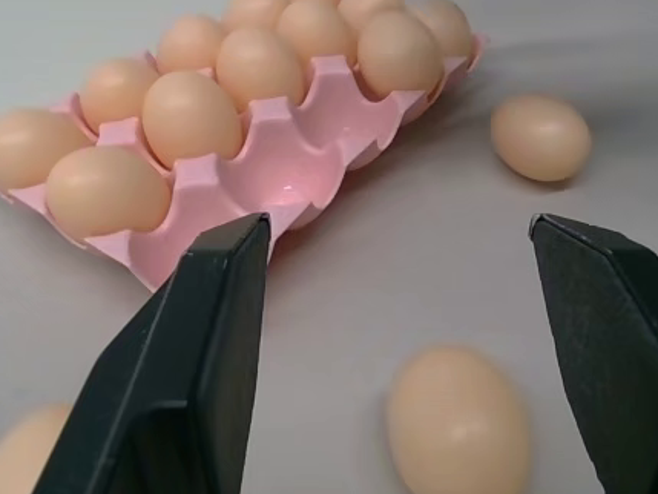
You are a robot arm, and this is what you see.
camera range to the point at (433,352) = 17.7 centimetres
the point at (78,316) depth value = 22.5 centimetres
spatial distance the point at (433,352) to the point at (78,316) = 13.1 centimetres
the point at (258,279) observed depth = 9.2 centimetres
